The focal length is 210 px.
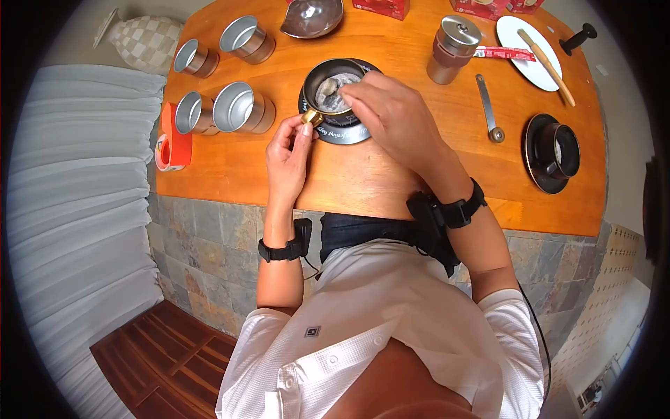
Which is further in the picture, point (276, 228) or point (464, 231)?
point (276, 228)

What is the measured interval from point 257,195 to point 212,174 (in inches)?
4.84

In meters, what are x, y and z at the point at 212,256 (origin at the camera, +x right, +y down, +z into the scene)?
(-0.959, 0.356, 1.439)

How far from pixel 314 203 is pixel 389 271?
16.1 centimetres

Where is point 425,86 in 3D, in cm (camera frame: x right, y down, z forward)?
(14.3, -19.7, 27.3)

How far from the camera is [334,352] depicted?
17.2 centimetres

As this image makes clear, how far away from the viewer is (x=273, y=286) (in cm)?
33.4

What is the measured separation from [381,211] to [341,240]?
0.234 meters

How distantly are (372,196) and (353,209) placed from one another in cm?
3.7

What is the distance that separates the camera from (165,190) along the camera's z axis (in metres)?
0.432

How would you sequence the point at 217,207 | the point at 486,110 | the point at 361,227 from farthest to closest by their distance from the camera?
the point at 217,207 > the point at 361,227 > the point at 486,110

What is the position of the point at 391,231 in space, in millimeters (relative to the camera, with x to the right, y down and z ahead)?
(134, 49, 502)

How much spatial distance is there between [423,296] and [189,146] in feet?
1.768

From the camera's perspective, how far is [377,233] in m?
0.510

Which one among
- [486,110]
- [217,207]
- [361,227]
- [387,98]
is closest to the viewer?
[387,98]

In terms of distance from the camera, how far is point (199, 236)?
4.800 feet

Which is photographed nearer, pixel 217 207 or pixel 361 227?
pixel 361 227

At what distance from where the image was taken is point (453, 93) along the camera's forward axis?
26.4 centimetres

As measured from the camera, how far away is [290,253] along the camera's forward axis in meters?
0.338

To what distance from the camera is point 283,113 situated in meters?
0.330

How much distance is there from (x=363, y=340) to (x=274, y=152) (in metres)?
0.252

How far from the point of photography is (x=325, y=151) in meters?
0.326

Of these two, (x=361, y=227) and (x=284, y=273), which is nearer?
(x=284, y=273)
